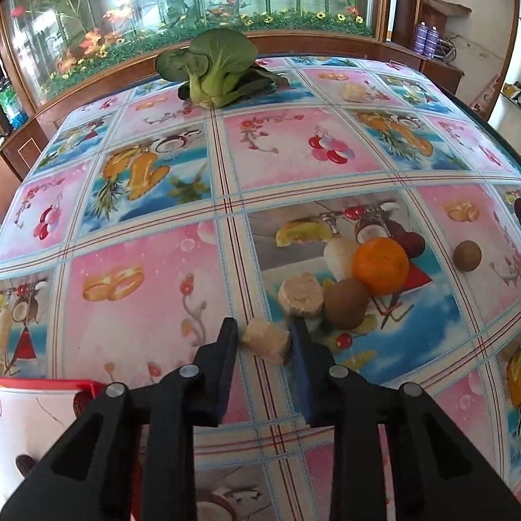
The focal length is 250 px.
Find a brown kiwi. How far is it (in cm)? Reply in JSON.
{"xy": [346, 303], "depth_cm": 11.3}
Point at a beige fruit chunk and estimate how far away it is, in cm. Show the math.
Location: (266, 341)
Opposite edges: (260, 357), (272, 322)
Span in pixels = √((272 - 260)² + (357 - 322)²) = 37 px
Actual span ≈ 1.9 cm
Depth = focal length × actual span / span in pixels = 250 × 1.9 / 37 = 12.8 cm
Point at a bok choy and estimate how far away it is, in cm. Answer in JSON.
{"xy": [216, 76], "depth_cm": 21.3}
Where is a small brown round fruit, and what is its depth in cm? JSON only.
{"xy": [467, 255], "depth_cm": 12.3}
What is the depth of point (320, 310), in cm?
12.1
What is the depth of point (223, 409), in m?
0.071
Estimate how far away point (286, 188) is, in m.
0.175
